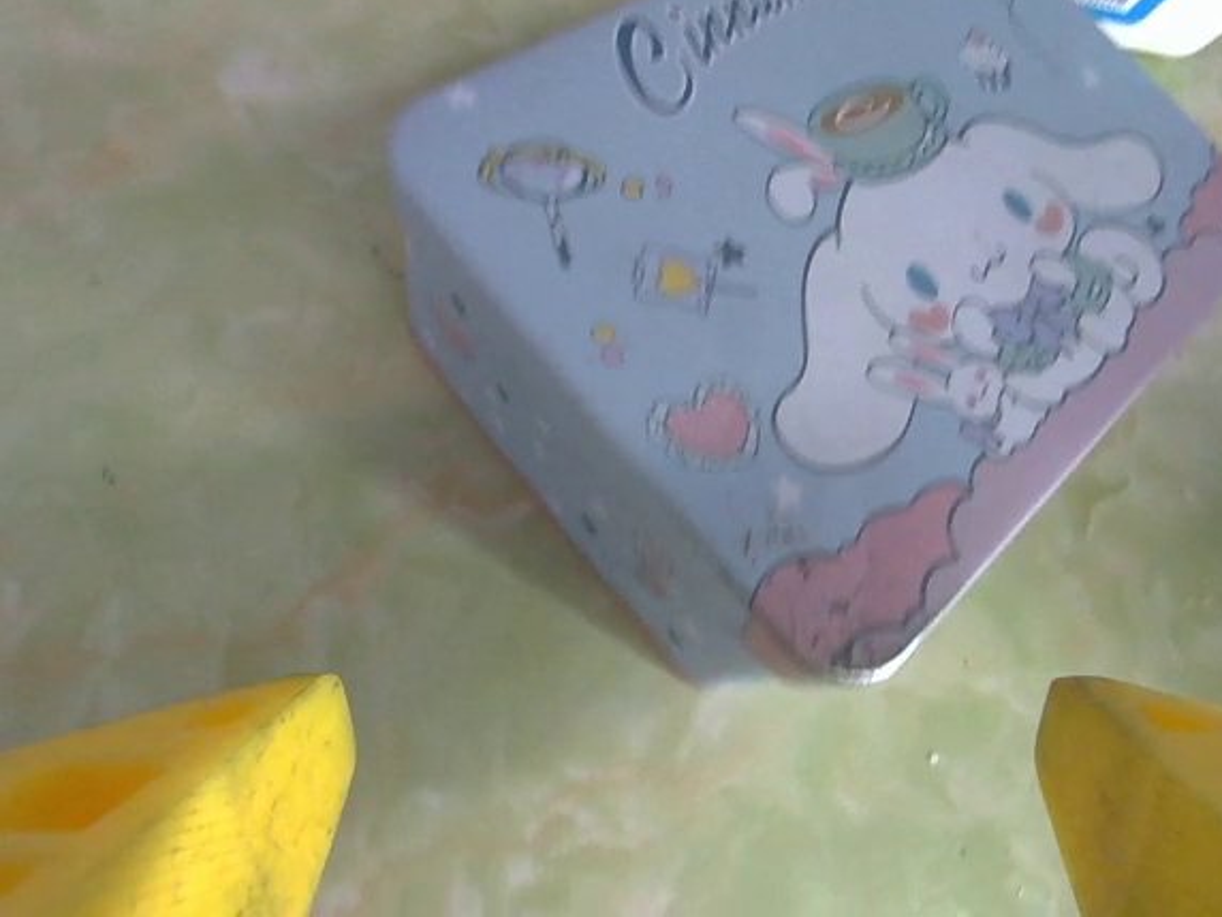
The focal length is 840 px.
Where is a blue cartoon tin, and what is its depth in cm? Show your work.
Location: (800, 259)
Opposite edges: (584, 26), (1038, 503)
Apparent size = sqrt((1038 - 584)^2 + (503 - 26)^2) = 659 px
True size: about 12.7 cm
Depth = focal length * true size / apparent size = 840 * 12.7 / 659 = 16.2 cm
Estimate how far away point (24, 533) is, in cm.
17.4
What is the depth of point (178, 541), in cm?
18.1
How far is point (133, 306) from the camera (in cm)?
19.7
